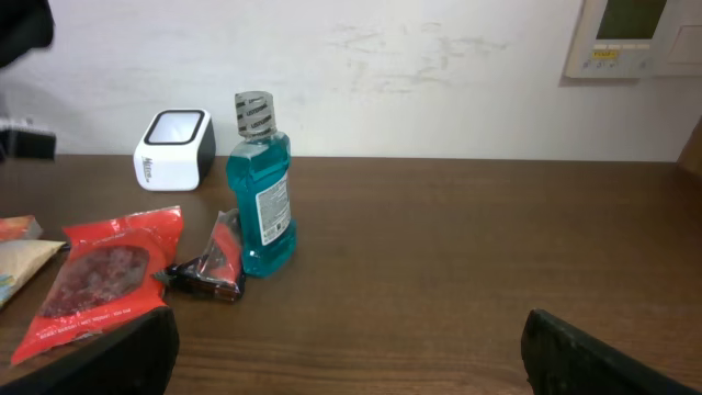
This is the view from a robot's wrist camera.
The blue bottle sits 9 inches from the gripper's fingertips.
